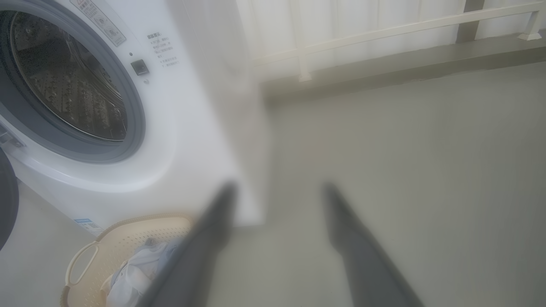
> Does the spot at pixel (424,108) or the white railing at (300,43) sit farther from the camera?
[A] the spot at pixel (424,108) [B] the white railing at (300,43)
[B] the white railing at (300,43)
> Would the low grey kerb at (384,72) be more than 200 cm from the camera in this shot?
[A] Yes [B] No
[B] No
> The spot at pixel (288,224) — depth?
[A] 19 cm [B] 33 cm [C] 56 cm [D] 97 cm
[C] 56 cm
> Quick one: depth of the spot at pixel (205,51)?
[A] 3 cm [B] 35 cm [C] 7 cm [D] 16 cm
[B] 35 cm
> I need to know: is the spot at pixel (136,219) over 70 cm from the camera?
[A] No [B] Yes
[A] No
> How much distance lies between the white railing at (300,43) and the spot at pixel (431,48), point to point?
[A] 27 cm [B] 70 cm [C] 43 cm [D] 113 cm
[B] 70 cm
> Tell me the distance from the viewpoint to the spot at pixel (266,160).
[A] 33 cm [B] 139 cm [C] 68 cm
[C] 68 cm
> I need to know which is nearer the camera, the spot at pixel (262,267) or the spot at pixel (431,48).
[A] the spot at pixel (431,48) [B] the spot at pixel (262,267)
[B] the spot at pixel (262,267)
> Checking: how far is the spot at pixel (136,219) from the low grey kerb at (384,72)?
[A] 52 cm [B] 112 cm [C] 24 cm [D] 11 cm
[B] 112 cm
